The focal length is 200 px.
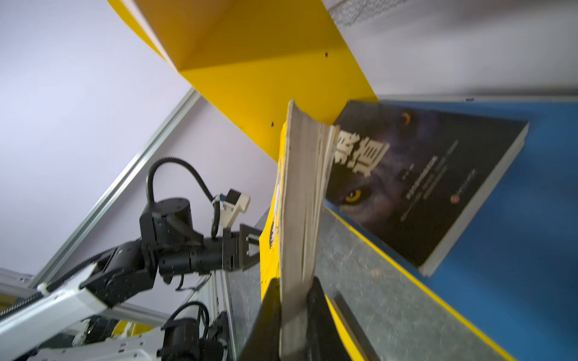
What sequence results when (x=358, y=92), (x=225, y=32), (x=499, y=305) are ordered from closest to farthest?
(x=499, y=305), (x=225, y=32), (x=358, y=92)

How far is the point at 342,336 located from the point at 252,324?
25.9cm

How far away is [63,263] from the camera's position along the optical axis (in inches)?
21.54

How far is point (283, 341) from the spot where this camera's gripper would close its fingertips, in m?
0.020

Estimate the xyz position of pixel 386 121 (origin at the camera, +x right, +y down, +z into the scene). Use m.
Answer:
(0.125, -0.066, 0.270)

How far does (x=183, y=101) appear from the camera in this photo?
54.9 cm

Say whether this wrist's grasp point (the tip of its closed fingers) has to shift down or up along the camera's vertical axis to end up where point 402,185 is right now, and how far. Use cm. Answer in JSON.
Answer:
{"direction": "up", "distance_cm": 3.9}

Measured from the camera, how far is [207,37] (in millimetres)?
237

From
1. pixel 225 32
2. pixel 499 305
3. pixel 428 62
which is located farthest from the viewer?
pixel 428 62

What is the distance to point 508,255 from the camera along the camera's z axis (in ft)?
0.505

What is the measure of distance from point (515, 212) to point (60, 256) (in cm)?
89.8

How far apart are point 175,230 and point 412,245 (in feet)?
1.068

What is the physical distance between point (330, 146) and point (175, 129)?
1.965ft

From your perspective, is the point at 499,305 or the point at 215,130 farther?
the point at 215,130

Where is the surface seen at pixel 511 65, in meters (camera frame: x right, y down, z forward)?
(0.376, -0.174, 0.345)

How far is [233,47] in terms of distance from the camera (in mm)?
251

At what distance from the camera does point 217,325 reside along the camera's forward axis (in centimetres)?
54.2

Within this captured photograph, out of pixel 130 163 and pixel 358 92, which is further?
pixel 130 163

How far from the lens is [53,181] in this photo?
505 millimetres

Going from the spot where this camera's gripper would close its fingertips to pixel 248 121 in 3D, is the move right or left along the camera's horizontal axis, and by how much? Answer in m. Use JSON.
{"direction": "left", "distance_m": 0.059}

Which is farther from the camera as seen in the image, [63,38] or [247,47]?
[63,38]

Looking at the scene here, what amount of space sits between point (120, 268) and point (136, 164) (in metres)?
0.341

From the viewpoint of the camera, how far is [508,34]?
0.321 meters

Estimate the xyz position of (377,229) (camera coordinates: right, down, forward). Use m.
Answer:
(0.090, 0.054, 0.212)

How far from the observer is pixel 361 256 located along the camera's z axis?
0.387 meters

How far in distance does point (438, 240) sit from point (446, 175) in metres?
0.058

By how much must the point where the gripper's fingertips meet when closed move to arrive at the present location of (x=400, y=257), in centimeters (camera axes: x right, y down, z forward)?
(10.3, 2.3, 9.6)
